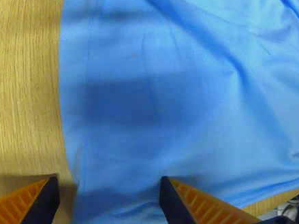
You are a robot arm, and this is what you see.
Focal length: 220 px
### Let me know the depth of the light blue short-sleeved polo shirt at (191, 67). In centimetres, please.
About 17.0 cm.

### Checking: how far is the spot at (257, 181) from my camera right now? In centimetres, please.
About 16.5 cm.

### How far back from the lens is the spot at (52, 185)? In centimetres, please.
About 13.3 cm.

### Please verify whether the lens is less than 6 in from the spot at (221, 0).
No.

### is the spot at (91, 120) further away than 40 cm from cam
No.

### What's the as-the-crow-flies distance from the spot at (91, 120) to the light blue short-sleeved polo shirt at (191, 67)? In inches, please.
About 3.6 in.

